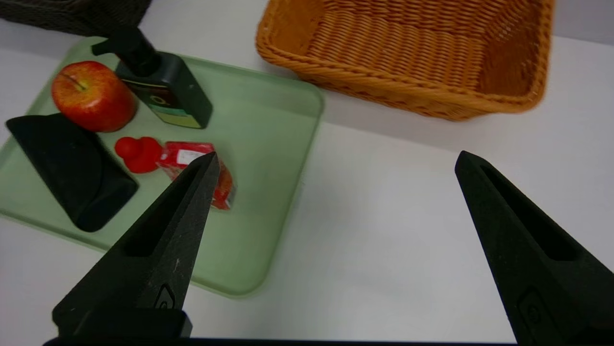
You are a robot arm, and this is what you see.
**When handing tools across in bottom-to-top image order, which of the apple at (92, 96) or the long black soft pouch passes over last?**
the apple

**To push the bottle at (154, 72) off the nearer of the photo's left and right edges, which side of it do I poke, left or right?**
right

